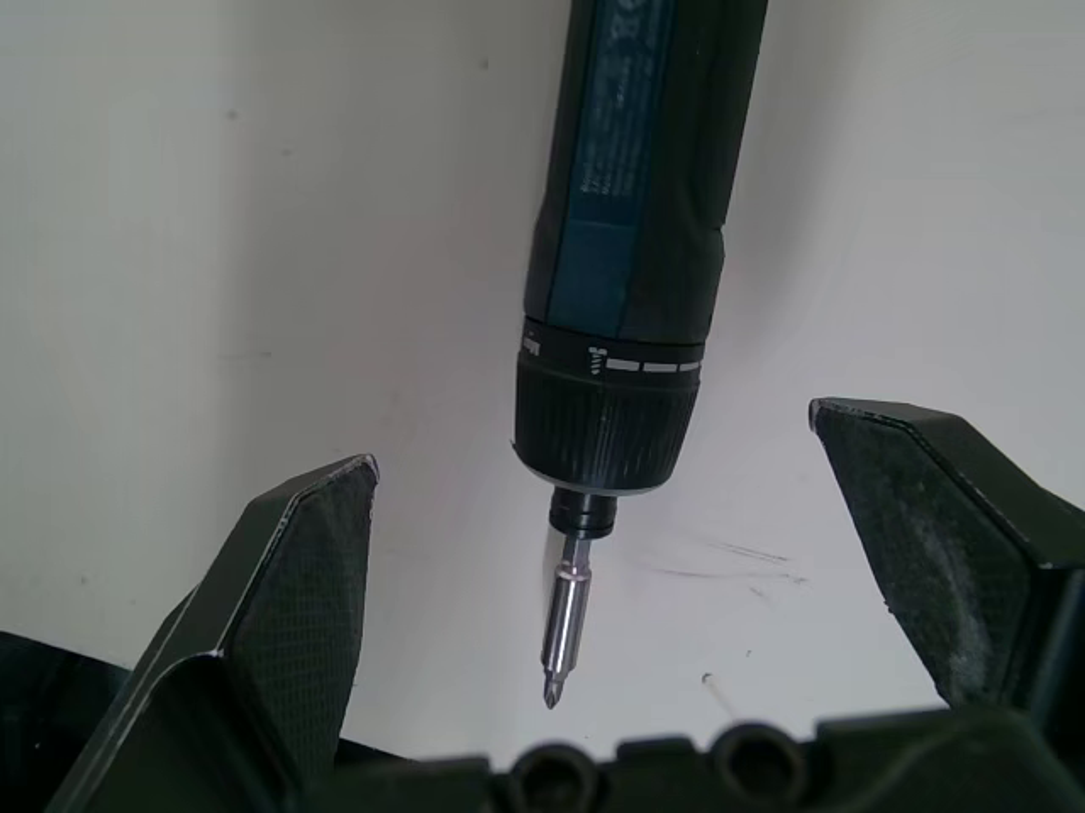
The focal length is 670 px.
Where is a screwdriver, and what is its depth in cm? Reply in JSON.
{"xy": [656, 75], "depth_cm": 11.4}
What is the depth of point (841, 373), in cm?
14.5
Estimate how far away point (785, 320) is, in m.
0.145
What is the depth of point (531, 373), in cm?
13.5
